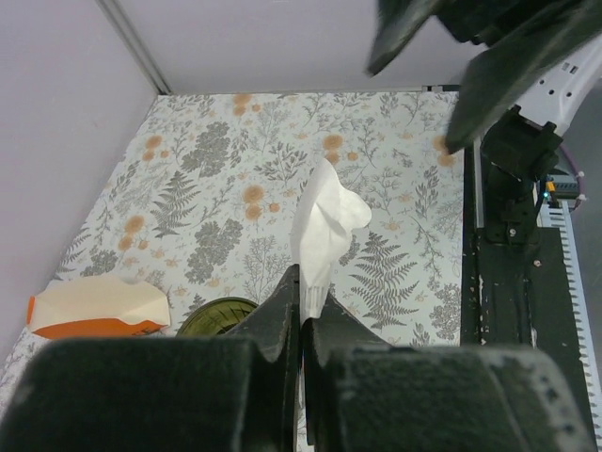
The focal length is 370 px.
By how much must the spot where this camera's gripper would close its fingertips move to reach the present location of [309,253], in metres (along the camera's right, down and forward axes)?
(0.003, -0.011, -0.032)

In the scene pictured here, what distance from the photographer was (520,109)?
46.2cm

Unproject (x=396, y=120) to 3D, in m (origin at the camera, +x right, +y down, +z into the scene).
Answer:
(0.172, -0.205, 0.707)

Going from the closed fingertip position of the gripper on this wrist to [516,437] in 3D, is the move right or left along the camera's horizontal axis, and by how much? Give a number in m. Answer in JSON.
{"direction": "right", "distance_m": 0.019}

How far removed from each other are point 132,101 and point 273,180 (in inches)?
16.87

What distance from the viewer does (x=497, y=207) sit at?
0.559 meters

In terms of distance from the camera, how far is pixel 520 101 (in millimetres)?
458

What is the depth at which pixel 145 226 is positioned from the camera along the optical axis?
695 millimetres

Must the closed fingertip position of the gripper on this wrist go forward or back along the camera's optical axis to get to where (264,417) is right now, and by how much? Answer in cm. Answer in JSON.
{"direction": "back", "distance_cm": 10.0}

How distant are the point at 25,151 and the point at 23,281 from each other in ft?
0.737

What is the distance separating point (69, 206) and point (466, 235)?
72.4cm

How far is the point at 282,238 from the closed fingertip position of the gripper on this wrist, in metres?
0.474

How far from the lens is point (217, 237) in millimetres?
649

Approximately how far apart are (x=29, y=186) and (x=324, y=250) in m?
0.715

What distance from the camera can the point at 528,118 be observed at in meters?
0.455

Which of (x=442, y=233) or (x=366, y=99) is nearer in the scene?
(x=442, y=233)

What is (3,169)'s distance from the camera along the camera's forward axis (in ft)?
1.948

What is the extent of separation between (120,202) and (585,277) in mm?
800

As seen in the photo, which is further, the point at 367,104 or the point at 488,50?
the point at 367,104

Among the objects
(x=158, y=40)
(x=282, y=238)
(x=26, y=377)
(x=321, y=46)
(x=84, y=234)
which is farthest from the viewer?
(x=158, y=40)

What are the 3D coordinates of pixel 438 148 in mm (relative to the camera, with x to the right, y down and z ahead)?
(235, -140, 654)

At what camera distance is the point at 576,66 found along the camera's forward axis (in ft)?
1.364

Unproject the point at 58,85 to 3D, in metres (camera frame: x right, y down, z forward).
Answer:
(-0.460, -0.263, 0.676)

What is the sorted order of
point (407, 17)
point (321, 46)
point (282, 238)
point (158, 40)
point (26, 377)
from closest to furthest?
1. point (26, 377)
2. point (407, 17)
3. point (282, 238)
4. point (321, 46)
5. point (158, 40)

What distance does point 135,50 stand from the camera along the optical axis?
0.835 m

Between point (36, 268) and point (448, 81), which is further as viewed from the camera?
point (448, 81)

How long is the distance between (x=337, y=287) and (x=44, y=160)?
0.570 m
